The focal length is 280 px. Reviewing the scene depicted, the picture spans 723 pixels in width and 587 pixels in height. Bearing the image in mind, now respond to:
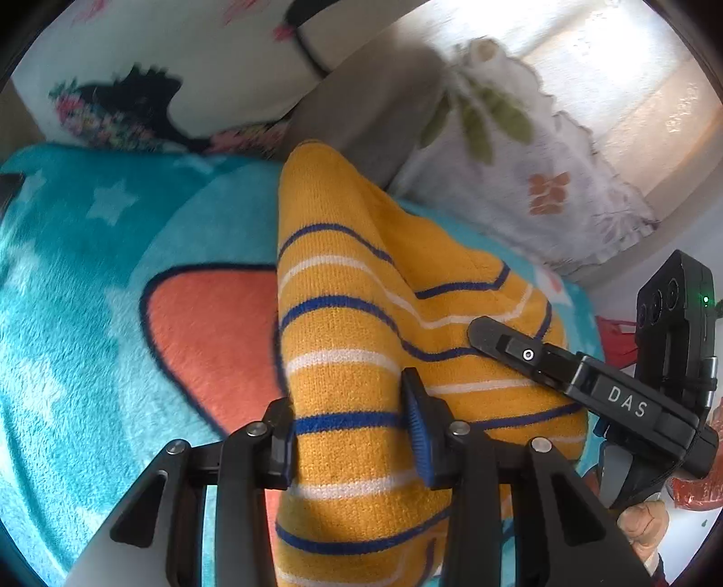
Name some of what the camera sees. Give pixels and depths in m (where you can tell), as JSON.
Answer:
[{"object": "sweater", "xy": [362, 325], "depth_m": 0.109}, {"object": "blanket", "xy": [82, 280]}, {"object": "cushion", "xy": [149, 81]}]

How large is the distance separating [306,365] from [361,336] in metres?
0.02

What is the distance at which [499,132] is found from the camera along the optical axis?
0.21m

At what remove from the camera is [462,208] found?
32.2 centimetres

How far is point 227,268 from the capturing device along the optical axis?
0.638 ft

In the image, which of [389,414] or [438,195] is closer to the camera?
[389,414]

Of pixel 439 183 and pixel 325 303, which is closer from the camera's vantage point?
pixel 325 303

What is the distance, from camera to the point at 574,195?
25.2 centimetres

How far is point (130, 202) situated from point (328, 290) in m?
0.21

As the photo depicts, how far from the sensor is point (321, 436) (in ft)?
0.27

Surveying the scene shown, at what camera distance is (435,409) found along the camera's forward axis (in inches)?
3.55

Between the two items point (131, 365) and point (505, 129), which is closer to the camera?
point (131, 365)

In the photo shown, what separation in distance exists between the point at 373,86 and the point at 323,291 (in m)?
0.24

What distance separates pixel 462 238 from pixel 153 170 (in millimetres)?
368

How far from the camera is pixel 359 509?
7.4cm

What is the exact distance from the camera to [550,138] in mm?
199

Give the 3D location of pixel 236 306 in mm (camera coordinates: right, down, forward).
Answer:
(-88, 3, 187)

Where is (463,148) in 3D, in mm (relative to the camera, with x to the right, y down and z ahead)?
(108, -158, 238)
